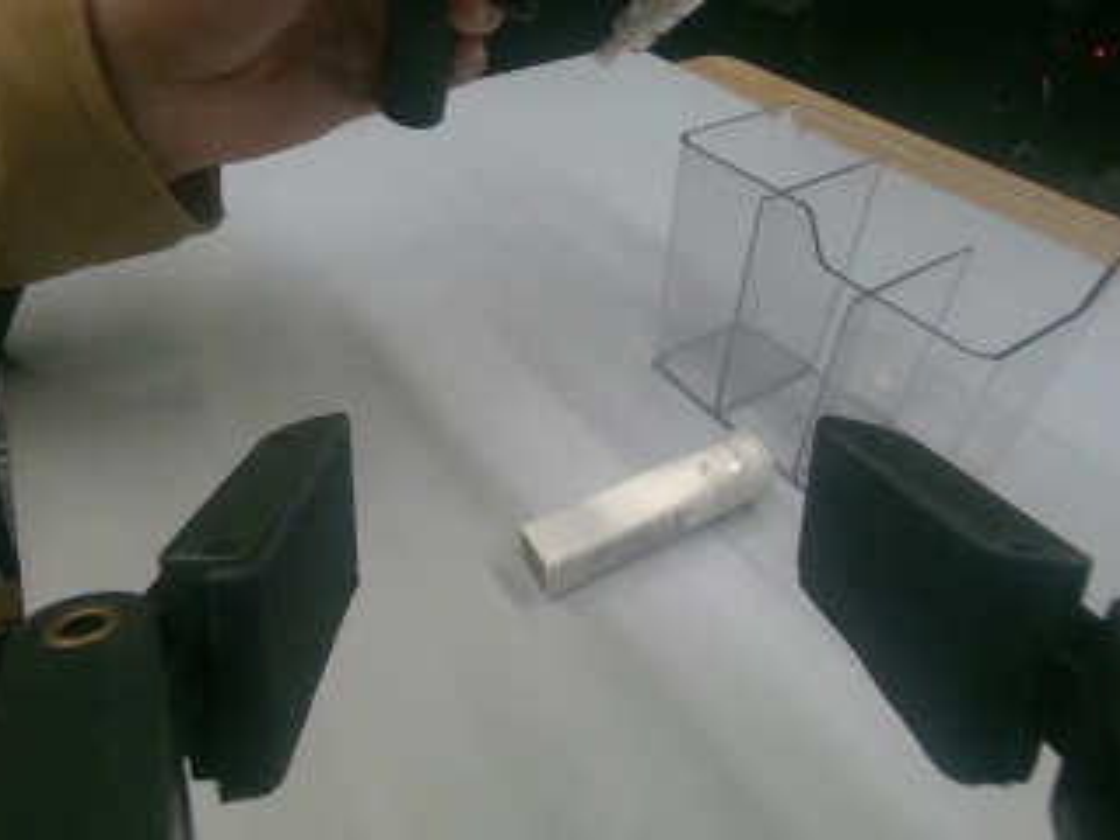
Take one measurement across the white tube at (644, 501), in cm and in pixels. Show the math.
Actual span ≈ 2.3 cm
Opposite edges: (633, 478), (663, 541)
Span in the image = √((663 - 633)² + (541 - 478)²) = 70 px
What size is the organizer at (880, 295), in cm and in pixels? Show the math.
Actual span ≈ 13.1 cm
Opposite edges: (669, 238), (1040, 392)
Span in the image = √((1040 - 669)² + (392 - 238)²) = 402 px
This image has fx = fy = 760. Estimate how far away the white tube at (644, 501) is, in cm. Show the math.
Distance = focal length × actual span / span in the image = 760 × 2.3 / 70 = 25.0 cm
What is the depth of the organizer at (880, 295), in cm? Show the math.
Distance = focal length × actual span / span in the image = 760 × 13.1 / 402 = 24.8 cm
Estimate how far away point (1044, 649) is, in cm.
6.7
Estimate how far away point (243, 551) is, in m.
0.068
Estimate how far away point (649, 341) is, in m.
0.348
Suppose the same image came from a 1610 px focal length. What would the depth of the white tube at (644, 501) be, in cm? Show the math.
Distance = focal length × actual span / span in the image = 1610 × 2.3 / 70 = 52.9 cm
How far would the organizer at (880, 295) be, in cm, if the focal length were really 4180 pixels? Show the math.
Distance = focal length × actual span / span in the image = 4180 × 13.1 / 402 = 136.2 cm
